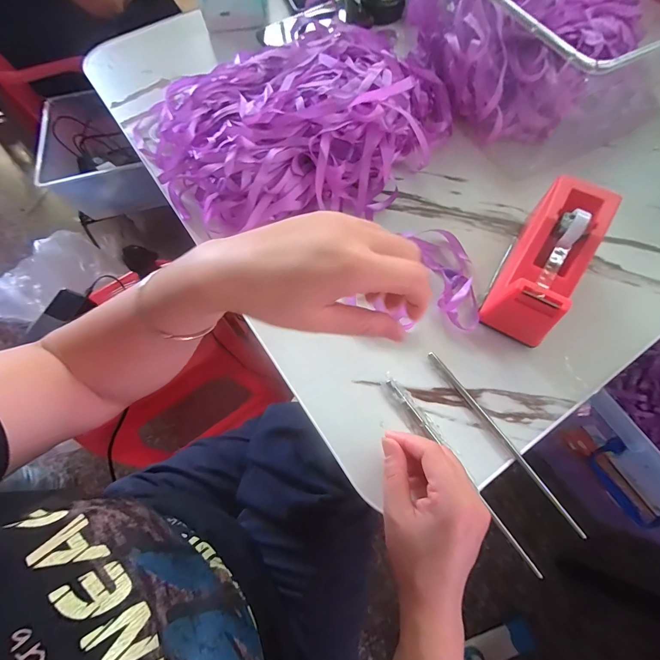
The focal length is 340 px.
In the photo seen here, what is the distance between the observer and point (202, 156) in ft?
1.23

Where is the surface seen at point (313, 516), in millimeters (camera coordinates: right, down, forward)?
(-18, 194, 353)

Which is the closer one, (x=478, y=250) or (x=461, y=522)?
(x=461, y=522)

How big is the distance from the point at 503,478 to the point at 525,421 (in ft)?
2.45

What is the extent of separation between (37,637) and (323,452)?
25.6cm

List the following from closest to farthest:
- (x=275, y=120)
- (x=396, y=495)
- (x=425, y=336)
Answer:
(x=396, y=495) < (x=425, y=336) < (x=275, y=120)

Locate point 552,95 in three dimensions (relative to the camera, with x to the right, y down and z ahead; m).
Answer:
(0.264, -0.278, 0.403)

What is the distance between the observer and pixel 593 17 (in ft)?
1.22

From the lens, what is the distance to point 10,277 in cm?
106.1

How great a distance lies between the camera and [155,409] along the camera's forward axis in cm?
61.7

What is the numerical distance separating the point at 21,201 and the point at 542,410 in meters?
1.76

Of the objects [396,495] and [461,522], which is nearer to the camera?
[461,522]

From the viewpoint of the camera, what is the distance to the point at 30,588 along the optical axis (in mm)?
168

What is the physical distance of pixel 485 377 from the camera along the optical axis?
320 millimetres

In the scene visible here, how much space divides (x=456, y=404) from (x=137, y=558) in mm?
264

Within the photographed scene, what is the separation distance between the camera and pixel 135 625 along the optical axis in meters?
0.18

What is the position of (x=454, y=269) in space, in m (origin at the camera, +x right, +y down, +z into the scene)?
(0.131, -0.064, 0.356)

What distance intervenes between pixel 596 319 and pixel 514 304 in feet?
0.37

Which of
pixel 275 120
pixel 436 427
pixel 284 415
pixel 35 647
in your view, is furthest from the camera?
pixel 284 415

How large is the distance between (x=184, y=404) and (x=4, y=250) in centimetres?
89.0

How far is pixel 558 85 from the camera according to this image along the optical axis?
39.6cm

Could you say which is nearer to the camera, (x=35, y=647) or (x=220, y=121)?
(x=35, y=647)

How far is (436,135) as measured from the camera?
41.2 cm
